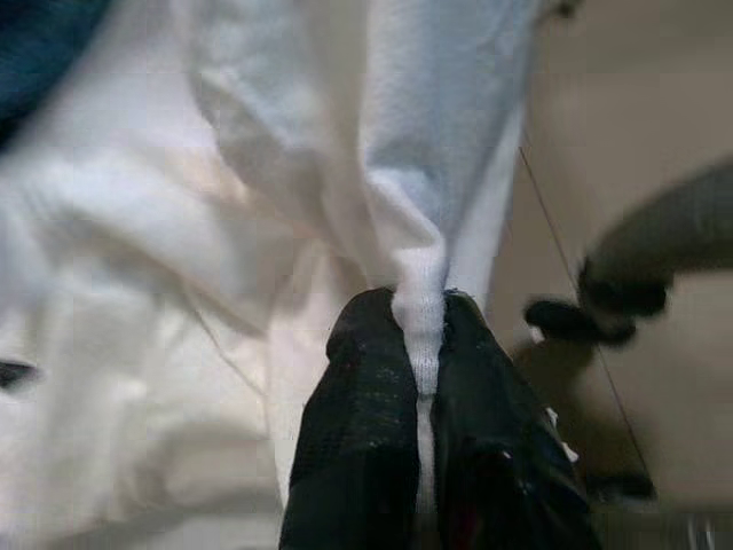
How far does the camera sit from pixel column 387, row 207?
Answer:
approximately 7.4 centimeters
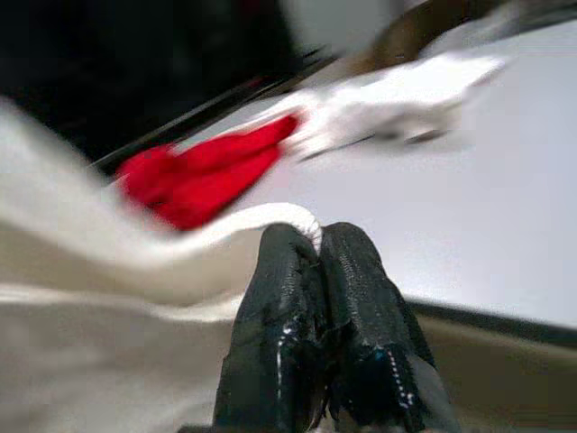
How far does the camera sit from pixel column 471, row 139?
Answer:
approximately 36.5 centimeters
